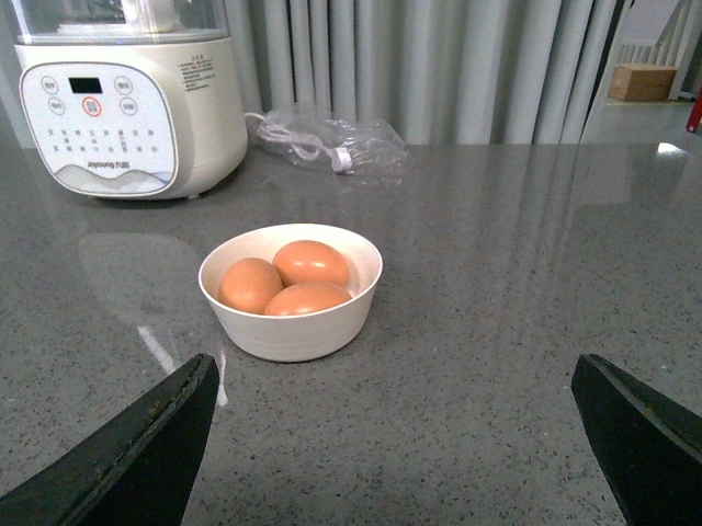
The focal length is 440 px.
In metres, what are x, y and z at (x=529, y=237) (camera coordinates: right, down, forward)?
(0.169, -0.030, 0.417)

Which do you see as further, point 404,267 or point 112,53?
point 112,53

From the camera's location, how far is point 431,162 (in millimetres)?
618

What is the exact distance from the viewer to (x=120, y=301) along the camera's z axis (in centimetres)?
32.9

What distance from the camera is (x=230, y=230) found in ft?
1.427

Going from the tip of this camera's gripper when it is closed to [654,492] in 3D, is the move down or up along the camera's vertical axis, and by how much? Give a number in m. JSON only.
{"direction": "down", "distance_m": 0.018}

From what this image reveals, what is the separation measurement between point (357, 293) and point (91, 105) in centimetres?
32.6

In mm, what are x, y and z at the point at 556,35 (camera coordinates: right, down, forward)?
(301, -343, 636)

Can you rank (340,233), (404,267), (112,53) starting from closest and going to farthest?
(340,233) < (404,267) < (112,53)

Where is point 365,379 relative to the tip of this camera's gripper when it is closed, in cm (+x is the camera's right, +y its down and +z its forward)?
(0.0, 4.3, 15.8)

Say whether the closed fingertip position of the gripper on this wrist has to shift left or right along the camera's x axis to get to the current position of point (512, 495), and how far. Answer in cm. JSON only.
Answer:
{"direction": "right", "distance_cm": 6.5}

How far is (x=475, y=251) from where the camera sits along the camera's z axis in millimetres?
393

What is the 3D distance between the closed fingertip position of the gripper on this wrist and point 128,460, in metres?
0.055

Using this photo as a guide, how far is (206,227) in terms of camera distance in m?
0.440

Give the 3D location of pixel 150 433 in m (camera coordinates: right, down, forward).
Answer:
(-0.033, 0.027, 0.072)

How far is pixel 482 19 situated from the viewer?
62.9 cm

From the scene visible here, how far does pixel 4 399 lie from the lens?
0.247 m

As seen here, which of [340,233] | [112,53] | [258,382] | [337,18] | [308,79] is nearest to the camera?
[258,382]

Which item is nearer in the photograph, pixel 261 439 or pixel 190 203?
pixel 261 439

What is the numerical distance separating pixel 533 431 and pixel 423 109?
1.929 ft

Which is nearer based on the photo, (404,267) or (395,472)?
(395,472)

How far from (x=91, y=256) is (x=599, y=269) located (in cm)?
44.4

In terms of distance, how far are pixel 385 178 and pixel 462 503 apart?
431 millimetres

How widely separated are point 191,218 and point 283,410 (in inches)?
11.32

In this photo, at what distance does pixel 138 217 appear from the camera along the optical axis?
46.1 cm

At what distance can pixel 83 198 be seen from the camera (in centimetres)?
50.5

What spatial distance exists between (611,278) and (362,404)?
0.792ft
